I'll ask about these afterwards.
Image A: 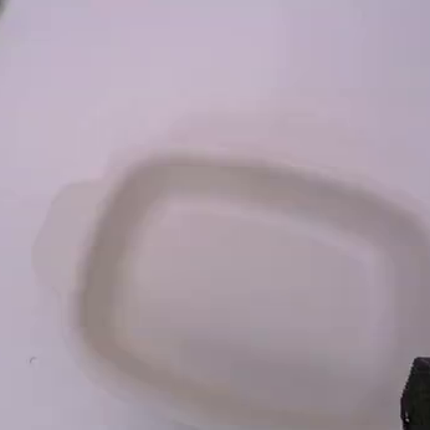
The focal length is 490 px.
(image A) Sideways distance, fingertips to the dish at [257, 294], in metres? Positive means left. -0.048
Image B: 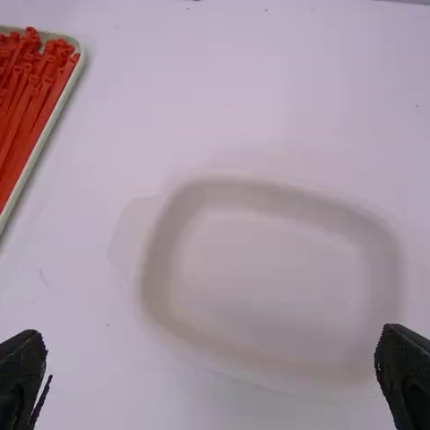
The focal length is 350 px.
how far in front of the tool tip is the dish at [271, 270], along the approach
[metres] 0.168
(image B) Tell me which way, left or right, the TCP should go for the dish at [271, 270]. right
